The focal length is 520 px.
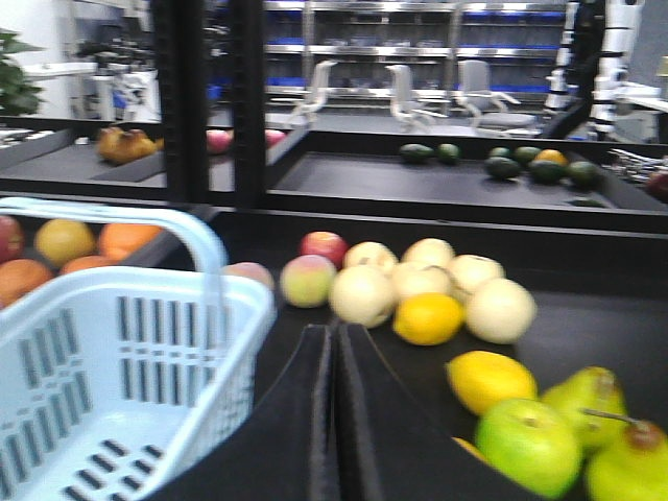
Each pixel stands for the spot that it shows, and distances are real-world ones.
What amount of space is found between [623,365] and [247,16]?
73.2cm

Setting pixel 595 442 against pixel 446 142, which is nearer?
pixel 595 442

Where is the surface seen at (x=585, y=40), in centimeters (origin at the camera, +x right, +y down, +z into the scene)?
(112.1, -86.0, 229.6)

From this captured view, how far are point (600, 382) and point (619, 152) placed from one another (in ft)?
4.254

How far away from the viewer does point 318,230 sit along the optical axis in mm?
905

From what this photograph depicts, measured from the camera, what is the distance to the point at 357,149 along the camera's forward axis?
5.458 ft

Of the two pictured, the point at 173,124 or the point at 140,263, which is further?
the point at 173,124

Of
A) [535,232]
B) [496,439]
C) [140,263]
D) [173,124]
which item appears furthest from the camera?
[173,124]

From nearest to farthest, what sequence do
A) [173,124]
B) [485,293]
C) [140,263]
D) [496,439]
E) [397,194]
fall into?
[496,439] → [485,293] → [140,263] → [173,124] → [397,194]

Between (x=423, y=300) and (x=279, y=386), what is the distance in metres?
0.570

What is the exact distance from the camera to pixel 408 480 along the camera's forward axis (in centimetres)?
6.2

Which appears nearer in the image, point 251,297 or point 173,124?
point 251,297

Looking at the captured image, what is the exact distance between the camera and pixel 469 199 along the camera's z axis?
47.92 inches

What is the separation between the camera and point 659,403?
21.71 inches

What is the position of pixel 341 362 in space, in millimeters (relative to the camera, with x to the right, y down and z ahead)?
(2, 25, 100)

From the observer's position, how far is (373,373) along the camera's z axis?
0.305ft

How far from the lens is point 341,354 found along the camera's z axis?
101mm

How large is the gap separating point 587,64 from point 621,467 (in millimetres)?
2265

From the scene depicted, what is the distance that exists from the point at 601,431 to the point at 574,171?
1022mm

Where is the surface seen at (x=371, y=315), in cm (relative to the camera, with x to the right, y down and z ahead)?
(5.1, 10.4, 66.0)

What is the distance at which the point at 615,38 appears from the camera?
214.5 centimetres

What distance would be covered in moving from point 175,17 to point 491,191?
32.39 inches

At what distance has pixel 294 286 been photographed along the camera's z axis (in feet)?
2.345
